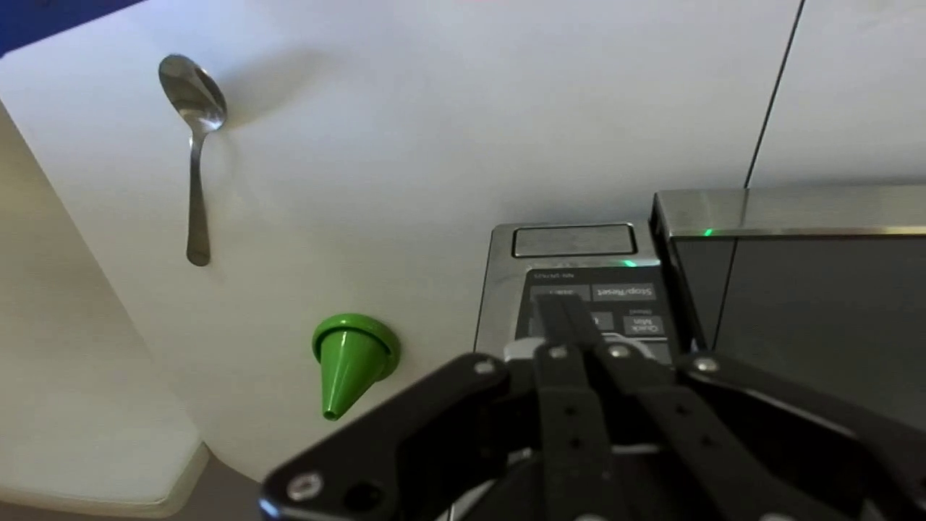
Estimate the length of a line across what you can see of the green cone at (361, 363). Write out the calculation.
Real span ≈ 6.0 cm
Opposite edges: (320, 369), (398, 358)
Apparent span = sqrt((398 - 320)^2 + (369 - 358)^2) = 79 px
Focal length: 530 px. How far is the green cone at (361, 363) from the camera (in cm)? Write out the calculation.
Depth = focal length * real span / apparent span = 530 * 6.0 / 79 = 40.3 cm
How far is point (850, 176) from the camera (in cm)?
29.5
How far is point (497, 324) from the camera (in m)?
0.247
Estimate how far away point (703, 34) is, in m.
0.259
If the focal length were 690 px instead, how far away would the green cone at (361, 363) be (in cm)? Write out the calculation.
Depth = focal length * real span / apparent span = 690 * 6.0 / 79 = 52.4 cm
